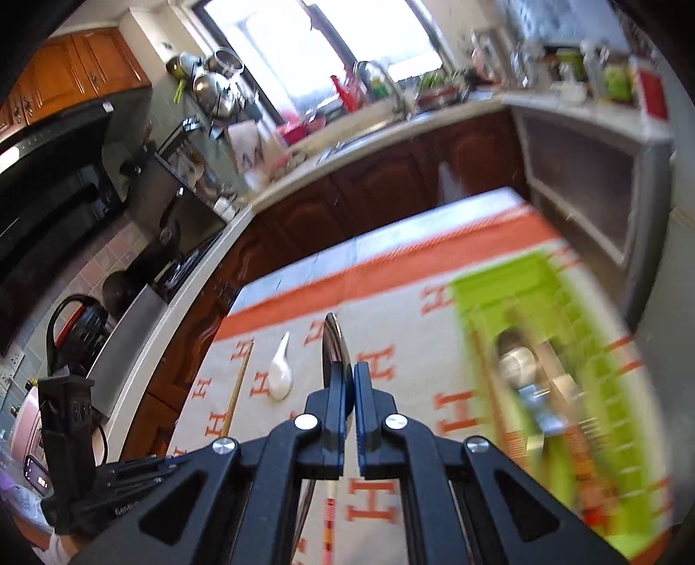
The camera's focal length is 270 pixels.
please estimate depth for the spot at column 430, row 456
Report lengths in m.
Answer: around 0.06 m
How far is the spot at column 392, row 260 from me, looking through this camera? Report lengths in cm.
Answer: around 42 cm
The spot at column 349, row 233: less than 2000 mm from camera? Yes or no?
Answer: yes
